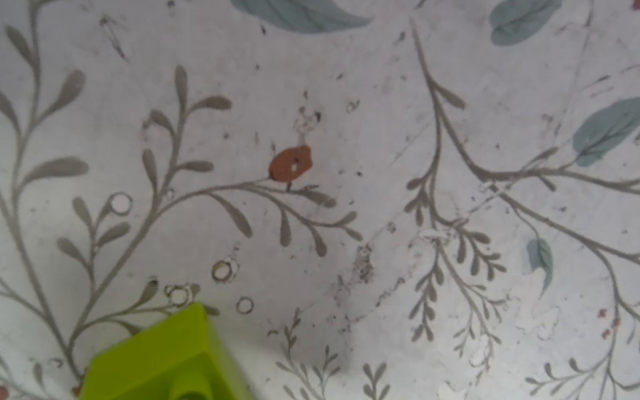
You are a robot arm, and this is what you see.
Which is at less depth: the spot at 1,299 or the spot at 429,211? the spot at 1,299
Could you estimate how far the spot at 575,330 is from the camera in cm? 13.8 centimetres
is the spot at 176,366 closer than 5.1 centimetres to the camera no
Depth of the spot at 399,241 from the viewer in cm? 10.1 centimetres
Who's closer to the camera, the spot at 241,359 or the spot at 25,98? the spot at 25,98
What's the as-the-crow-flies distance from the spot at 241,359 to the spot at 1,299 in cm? 5.9 centimetres
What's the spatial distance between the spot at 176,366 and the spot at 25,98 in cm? 5.9 centimetres
